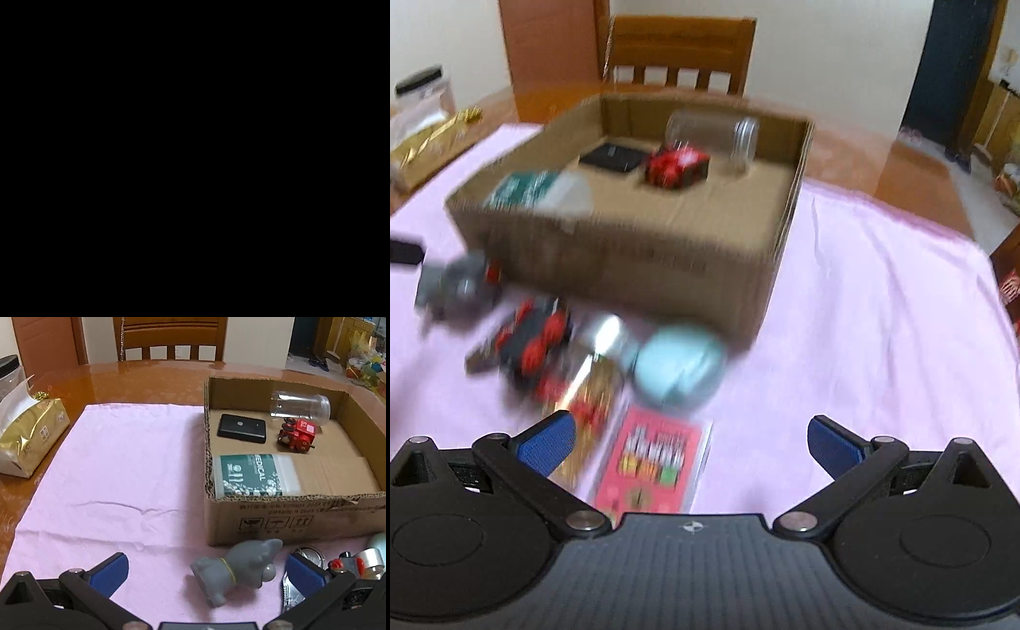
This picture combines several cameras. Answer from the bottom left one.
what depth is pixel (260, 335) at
177.2 cm

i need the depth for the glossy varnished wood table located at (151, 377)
51.5 cm

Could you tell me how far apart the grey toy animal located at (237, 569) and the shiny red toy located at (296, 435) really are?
20.6 cm

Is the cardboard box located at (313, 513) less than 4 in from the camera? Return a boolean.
False

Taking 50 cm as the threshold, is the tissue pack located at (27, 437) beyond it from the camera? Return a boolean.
False

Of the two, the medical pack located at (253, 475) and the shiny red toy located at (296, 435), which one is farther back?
The shiny red toy

